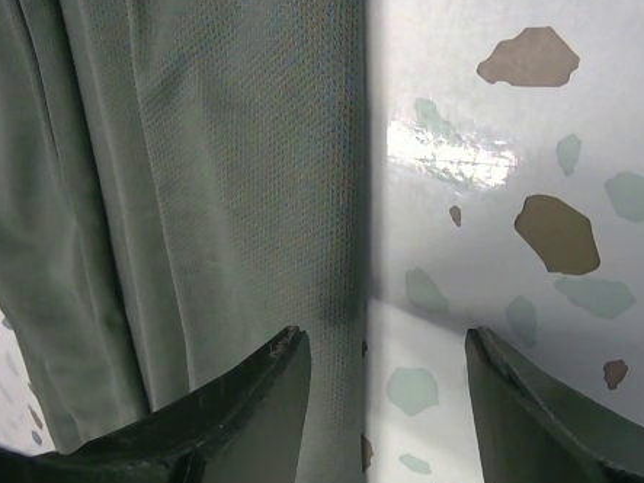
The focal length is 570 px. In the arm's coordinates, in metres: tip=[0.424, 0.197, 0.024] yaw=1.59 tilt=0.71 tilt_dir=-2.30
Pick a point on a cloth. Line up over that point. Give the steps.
Cloth: at (143, 79)
Spot straight below the gripper: (414, 316)
Error right in the image ≈ -0.077 m
Error up in the image ≈ 0.061 m
Image right, in the arm's axes = (cos(yaw), sin(yaw)) = (cos(1.59), sin(1.59)) = (-0.019, 1.000)
Image up, in the arm's axes = (-sin(yaw), cos(yaw)) = (-1.000, -0.019)
Move = error right · image right + error up · image up = -0.077 · (-0.019, 1.000) + 0.061 · (-1.000, -0.019) = (-0.060, -0.078) m
Target = tip + move = (0.424, 0.197) + (-0.060, -0.078) = (0.364, 0.119) m
Distance to move = √((-0.060)² + (-0.078)²) = 0.098 m
Lined up before the move (within 0.02 m)? 0.098 ≥ 0.02, so no
